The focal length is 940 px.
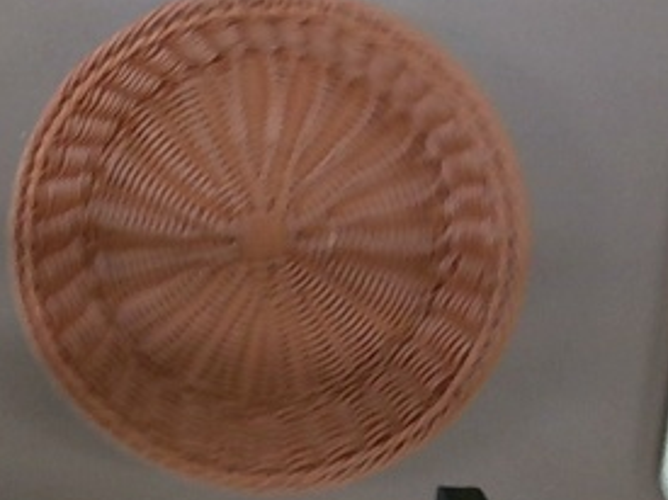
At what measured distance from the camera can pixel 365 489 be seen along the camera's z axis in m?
0.627

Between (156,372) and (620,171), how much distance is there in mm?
311

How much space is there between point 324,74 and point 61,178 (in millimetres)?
167

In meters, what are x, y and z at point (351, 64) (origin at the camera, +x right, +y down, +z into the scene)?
(0.009, -0.108, 0.547)

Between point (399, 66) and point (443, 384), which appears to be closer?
point (399, 66)

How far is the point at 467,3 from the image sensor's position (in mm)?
567

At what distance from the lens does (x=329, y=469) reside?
565mm

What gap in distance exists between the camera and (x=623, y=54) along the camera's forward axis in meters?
0.579

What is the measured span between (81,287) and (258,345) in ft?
0.379

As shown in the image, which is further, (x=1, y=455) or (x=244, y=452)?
(x=1, y=455)

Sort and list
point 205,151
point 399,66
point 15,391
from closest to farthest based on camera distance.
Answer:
point 399,66
point 205,151
point 15,391

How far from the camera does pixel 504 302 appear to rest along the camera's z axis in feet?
1.798

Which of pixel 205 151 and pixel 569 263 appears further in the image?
pixel 569 263

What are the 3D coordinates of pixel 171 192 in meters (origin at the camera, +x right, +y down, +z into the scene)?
(-0.100, -0.035, 0.568)

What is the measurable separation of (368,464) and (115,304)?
0.593ft

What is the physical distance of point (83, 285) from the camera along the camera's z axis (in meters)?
0.567

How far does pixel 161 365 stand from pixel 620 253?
0.293m

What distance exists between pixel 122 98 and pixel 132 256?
0.099m

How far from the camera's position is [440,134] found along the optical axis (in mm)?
552

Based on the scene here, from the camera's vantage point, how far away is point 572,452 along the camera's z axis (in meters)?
0.629

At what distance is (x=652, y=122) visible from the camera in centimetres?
58.8

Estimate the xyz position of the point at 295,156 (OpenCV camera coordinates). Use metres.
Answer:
(-0.025, -0.057, 0.567)

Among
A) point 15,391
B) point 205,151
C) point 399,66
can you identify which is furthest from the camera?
point 15,391
